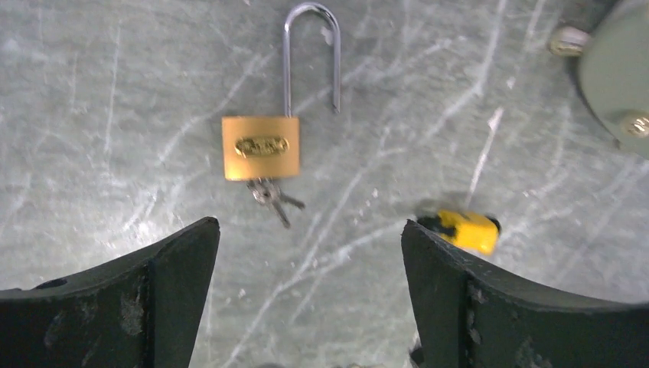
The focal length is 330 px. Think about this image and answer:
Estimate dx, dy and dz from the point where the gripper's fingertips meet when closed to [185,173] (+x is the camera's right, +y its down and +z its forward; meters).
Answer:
(-0.098, -0.027, 0.100)

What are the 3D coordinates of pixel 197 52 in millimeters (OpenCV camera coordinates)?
(-89, -94, 232)

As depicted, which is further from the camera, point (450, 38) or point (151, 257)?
point (450, 38)

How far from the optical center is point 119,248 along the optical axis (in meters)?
0.249

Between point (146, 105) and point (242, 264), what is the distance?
0.468ft

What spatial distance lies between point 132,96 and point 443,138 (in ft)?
0.835

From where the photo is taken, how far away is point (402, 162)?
0.296 m

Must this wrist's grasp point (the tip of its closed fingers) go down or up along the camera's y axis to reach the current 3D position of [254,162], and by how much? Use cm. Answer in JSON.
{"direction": "up", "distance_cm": 3.5}

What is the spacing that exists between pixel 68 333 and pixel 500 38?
0.349 metres

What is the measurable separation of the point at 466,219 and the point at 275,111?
0.188 metres

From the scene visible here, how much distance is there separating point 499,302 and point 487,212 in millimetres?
300

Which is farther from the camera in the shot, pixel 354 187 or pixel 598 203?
pixel 598 203

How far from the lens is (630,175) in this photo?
0.383 m

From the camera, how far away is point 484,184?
327 mm

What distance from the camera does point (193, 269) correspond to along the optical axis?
118mm

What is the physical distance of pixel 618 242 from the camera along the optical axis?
15.96 inches

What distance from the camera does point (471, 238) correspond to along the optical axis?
0.281 m

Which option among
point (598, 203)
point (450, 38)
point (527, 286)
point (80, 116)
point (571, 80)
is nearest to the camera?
point (527, 286)

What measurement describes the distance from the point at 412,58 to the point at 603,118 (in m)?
0.204

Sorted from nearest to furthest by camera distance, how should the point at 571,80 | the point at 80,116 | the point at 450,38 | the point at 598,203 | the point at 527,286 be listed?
1. the point at 527,286
2. the point at 80,116
3. the point at 450,38
4. the point at 571,80
5. the point at 598,203

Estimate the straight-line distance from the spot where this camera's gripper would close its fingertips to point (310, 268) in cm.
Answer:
15.8

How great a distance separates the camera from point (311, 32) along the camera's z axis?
0.817 ft

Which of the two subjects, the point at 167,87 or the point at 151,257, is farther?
the point at 167,87

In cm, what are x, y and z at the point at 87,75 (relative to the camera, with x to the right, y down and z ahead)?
(-15.7, -7.3, 21.7)

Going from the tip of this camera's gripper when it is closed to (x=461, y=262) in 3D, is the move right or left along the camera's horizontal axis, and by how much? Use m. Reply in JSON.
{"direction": "right", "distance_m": 0.045}

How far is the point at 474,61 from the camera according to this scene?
292 mm

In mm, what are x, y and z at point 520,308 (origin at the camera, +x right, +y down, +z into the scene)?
(36, 22, 60)
